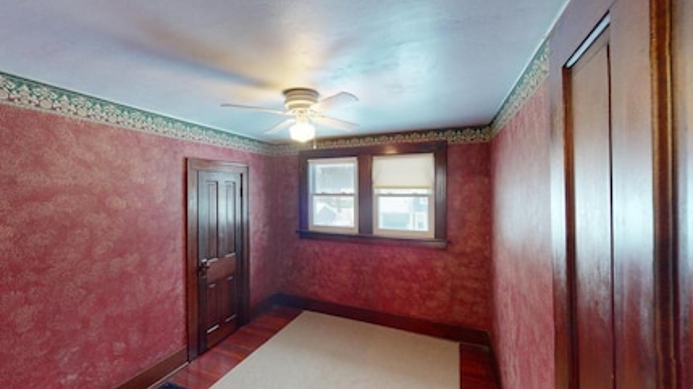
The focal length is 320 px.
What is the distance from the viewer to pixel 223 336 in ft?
11.2

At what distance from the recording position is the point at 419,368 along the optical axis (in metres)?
2.94

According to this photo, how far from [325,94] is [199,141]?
167 cm

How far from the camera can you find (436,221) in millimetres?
3532

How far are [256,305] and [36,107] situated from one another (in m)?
2.93

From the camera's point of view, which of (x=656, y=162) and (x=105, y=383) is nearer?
(x=656, y=162)

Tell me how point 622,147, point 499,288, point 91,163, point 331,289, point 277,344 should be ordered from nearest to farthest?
point 622,147 < point 91,163 < point 499,288 < point 277,344 < point 331,289

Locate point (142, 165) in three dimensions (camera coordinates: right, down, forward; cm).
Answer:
(-171, -25, 257)

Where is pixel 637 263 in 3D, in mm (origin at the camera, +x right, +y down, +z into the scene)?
(454, 108, 521)

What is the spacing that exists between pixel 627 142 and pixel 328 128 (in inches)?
118

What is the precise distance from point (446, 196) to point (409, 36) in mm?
2359

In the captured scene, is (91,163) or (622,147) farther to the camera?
(91,163)

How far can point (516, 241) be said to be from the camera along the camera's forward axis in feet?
6.88

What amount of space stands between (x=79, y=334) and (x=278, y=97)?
2.17m

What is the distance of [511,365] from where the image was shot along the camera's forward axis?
223 centimetres

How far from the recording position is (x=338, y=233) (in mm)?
4014

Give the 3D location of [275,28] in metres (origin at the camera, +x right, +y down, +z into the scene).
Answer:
(-0.30, -0.69, 1.29)

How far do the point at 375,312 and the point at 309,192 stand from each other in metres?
1.70

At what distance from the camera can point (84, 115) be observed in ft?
7.04

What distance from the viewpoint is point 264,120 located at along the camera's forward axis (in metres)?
2.93

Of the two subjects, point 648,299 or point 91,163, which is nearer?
point 648,299

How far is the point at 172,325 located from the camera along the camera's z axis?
2848 mm

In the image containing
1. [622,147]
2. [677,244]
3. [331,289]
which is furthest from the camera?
[331,289]
